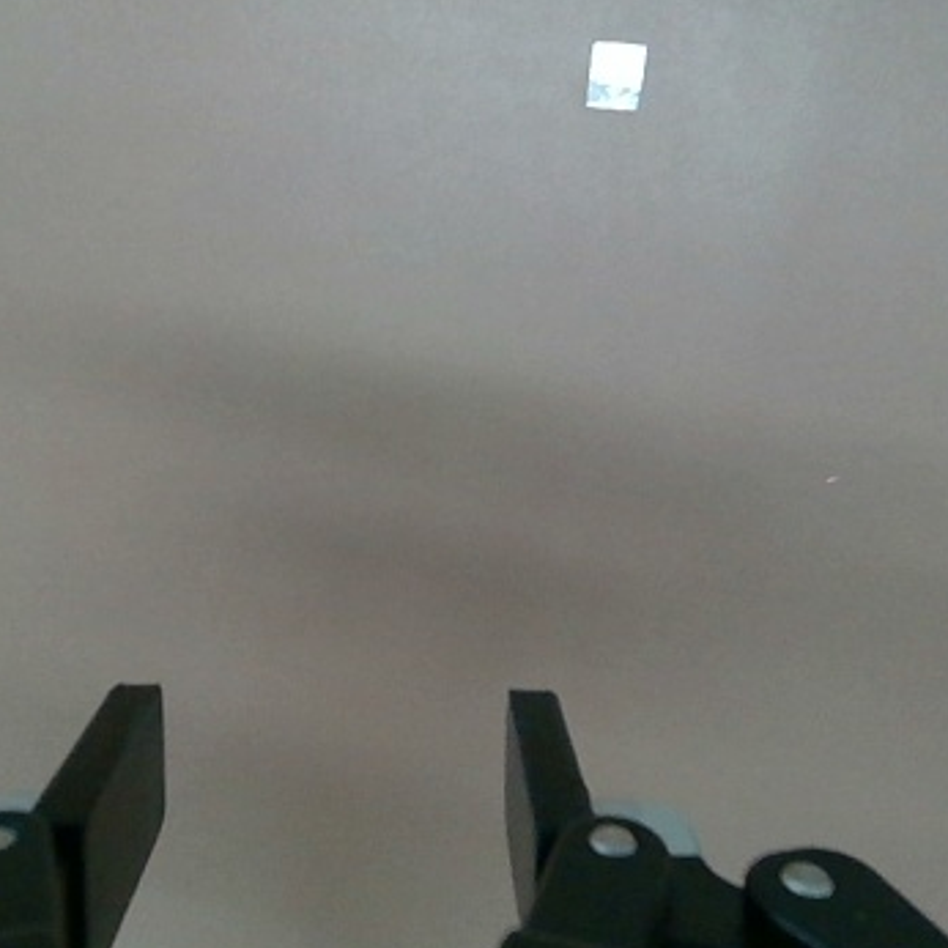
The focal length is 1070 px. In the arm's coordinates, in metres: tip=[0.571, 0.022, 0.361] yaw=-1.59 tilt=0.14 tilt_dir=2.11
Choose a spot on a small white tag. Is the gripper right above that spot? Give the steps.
Small white tag: pixel (615, 80)
Where the gripper would land: (468, 343)
Error right in the image ≈ 0.071 m
Error up in the image ≈ 0.126 m
Image right, in the arm's axes = (cos(yaw), sin(yaw)) = (cos(-1.59), sin(-1.59)) = (-0.019, -1.000)
Image up, in the arm's axes = (-sin(yaw), cos(yaw)) = (1.000, -0.019)
Move = error right × image right + error up × image up = 0.071 × (-0.019, -1.000) + 0.126 × (1.000, -0.019) = (0.125, -0.073) m
Goal = tip + move = (0.571, 0.022) + (0.125, -0.073) = (0.696, -0.051) m
Length of the move = √(0.125² + (-0.073)²) = 0.145 m
Lined up (within 0.02 m)? 0.145 ≥ 0.02, so no
